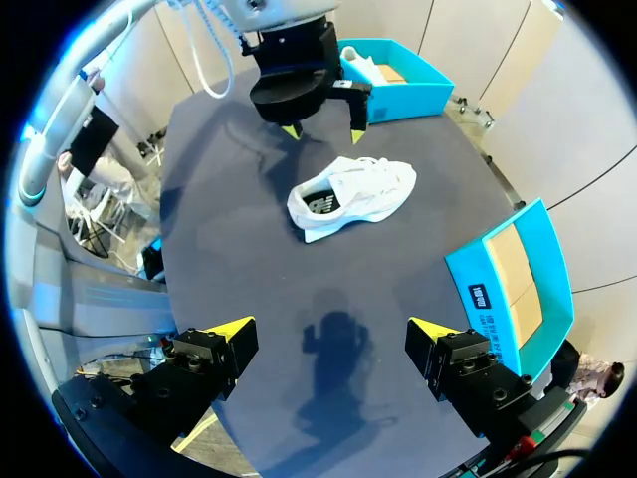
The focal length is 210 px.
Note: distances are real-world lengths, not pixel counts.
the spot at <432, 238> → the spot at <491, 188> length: 29.6 centimeters
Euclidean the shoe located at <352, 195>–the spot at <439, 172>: 31.1 centimeters
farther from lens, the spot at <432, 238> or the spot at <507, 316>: the spot at <432, 238>
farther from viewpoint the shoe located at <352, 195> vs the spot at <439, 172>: the spot at <439, 172>
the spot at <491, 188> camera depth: 48.0 centimeters
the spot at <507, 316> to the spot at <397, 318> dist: 22.4 centimeters
